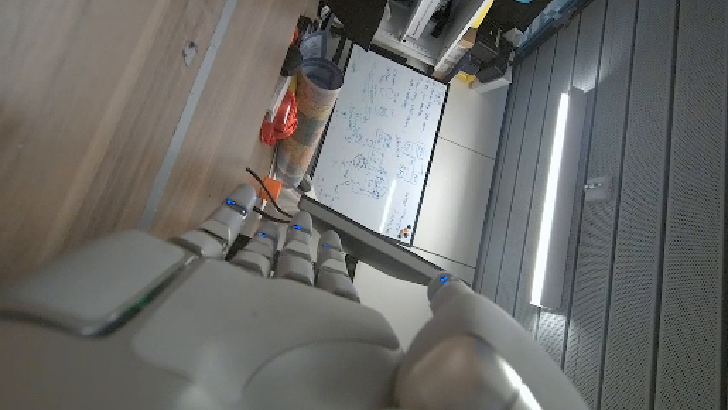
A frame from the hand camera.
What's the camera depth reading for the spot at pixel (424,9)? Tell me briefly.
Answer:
2.06 m or so.
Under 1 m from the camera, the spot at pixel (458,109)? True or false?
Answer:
false
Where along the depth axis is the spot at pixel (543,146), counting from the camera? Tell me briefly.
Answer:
Close to 2.14 m.
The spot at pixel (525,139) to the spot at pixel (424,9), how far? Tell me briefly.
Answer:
1.13 m
